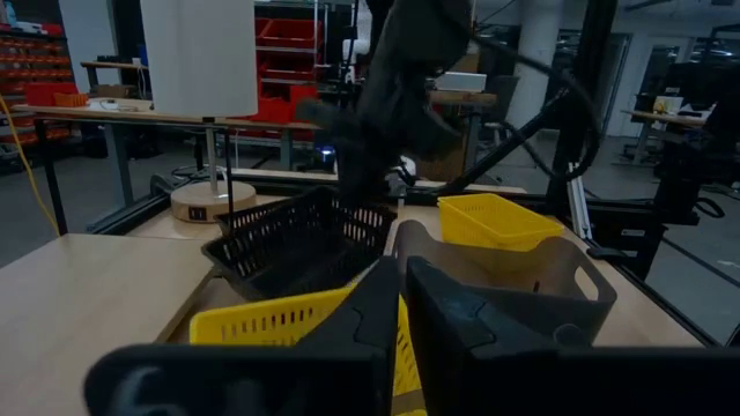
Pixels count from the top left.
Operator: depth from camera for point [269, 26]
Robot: It's 3.733 m away.
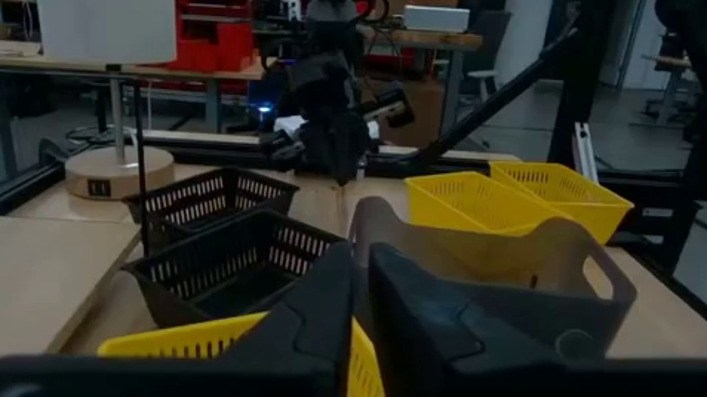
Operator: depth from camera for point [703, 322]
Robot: It's 0.472 m away.
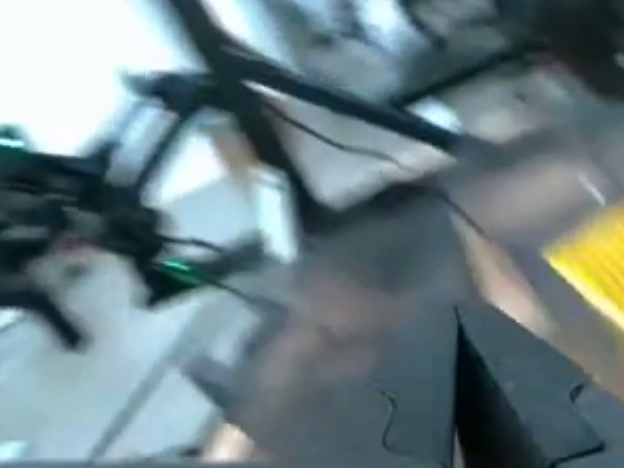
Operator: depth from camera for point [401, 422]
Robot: It's 0.064 m away.
